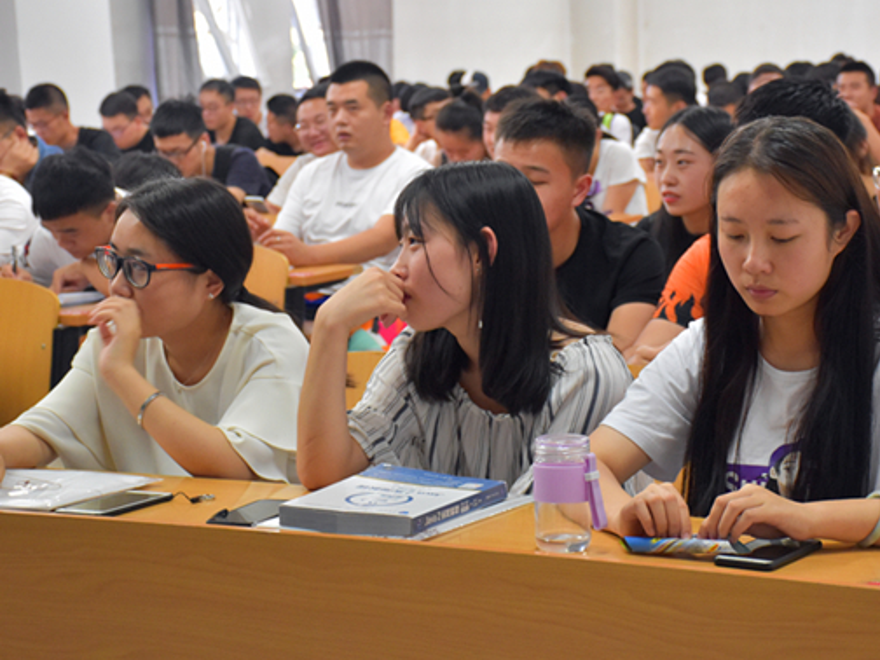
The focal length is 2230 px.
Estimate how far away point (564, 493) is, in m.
2.619
